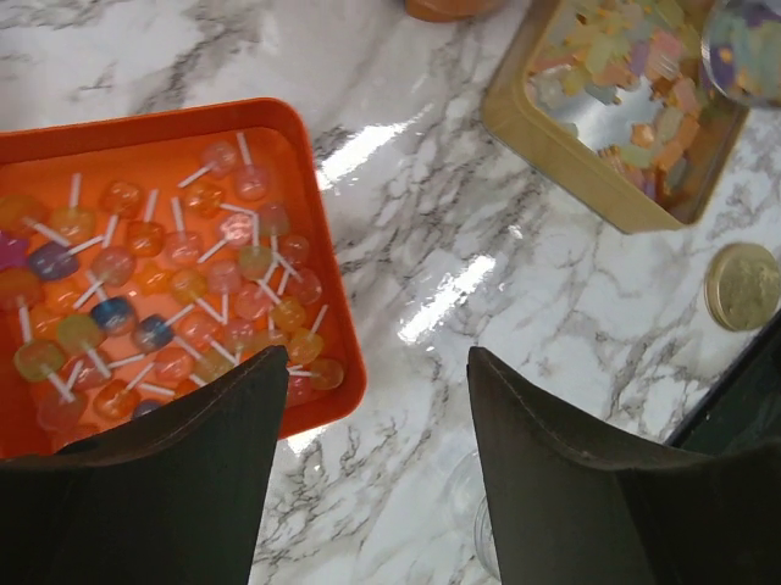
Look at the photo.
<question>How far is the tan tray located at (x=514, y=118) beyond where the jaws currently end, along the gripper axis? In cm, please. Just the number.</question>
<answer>22.3</answer>
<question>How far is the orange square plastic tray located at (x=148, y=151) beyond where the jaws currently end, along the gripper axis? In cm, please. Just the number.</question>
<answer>16.9</answer>
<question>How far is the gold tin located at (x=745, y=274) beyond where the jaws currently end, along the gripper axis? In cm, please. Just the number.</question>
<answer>21.6</answer>
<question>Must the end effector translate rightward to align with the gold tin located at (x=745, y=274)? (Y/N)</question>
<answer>Y</answer>
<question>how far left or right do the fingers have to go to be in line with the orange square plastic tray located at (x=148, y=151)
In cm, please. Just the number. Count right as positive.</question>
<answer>-14.1</answer>
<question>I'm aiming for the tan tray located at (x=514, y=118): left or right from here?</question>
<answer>right</answer>
